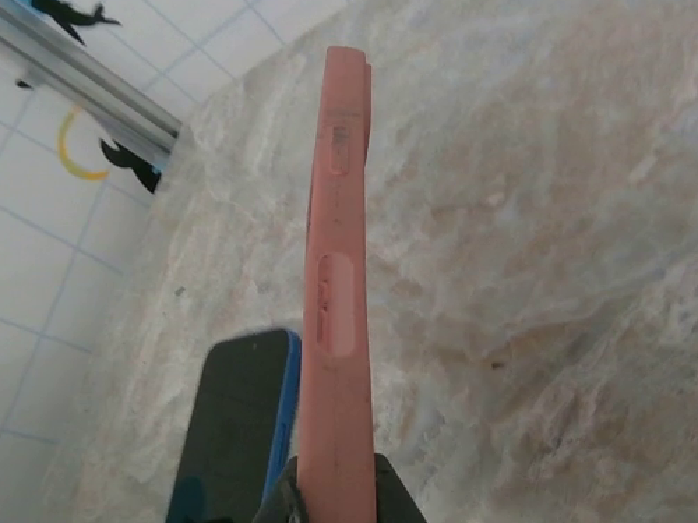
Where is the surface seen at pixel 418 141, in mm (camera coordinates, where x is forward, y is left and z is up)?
(274, -34, 59)

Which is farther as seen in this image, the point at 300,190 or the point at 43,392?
the point at 43,392

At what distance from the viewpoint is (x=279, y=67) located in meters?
0.437

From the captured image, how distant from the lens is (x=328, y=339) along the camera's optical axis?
8.8cm

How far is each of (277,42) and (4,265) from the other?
11.88 inches

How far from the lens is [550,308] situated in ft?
0.603

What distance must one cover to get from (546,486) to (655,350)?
5.0 centimetres

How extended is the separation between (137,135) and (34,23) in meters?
0.131

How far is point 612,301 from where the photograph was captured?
0.561 ft

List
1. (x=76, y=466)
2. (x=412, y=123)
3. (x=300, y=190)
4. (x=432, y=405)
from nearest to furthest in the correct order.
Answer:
1. (x=432, y=405)
2. (x=412, y=123)
3. (x=300, y=190)
4. (x=76, y=466)

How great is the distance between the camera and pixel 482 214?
0.734 feet

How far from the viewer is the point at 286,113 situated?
1.282ft

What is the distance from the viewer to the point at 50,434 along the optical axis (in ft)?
1.501

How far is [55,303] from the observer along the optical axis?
1.580 ft

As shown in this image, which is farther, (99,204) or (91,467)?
(99,204)

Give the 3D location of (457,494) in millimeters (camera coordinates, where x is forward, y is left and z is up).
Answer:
(174, -35, -75)

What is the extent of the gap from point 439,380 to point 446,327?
0.021m

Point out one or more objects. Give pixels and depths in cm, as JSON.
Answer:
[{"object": "pink case", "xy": [337, 260], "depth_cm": 9.8}]
